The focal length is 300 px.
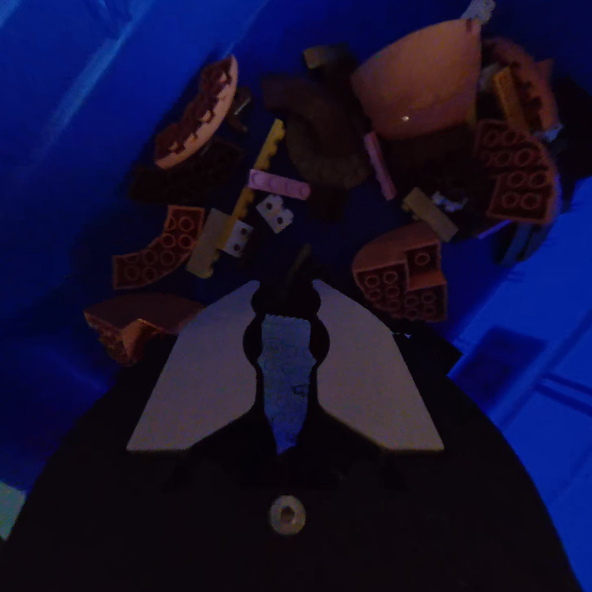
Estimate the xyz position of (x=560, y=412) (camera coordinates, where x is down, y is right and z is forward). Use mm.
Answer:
(44, 99, 114)

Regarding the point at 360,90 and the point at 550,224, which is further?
the point at 550,224

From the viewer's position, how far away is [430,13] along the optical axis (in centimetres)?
15.5

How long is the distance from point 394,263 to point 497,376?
7.2 cm

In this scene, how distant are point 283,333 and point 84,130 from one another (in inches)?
4.39

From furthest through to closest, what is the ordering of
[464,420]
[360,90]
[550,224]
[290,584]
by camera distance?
[550,224], [360,90], [464,420], [290,584]

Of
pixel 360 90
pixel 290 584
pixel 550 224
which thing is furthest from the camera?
pixel 550 224

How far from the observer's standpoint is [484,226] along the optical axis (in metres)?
0.161

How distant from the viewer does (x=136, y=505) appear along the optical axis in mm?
51

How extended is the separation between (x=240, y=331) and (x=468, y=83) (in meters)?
0.139

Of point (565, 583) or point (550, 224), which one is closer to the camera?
point (565, 583)

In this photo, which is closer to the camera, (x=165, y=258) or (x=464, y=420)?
(x=464, y=420)

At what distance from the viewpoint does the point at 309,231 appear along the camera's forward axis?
0.521 ft

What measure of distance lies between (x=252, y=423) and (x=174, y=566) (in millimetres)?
30

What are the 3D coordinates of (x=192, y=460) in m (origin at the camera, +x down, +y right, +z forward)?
(0.034, -0.021, 0.060)

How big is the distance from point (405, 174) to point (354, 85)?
46mm

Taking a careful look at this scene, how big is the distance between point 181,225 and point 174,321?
46 mm

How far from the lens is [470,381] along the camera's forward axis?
0.151 meters

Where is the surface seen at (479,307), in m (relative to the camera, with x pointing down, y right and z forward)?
(0.007, 0.103, 0.173)

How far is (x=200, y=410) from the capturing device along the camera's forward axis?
6.9 cm

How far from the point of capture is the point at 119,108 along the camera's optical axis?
112 millimetres

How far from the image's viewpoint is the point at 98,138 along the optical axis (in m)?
0.112

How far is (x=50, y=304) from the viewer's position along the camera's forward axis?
0.145 meters
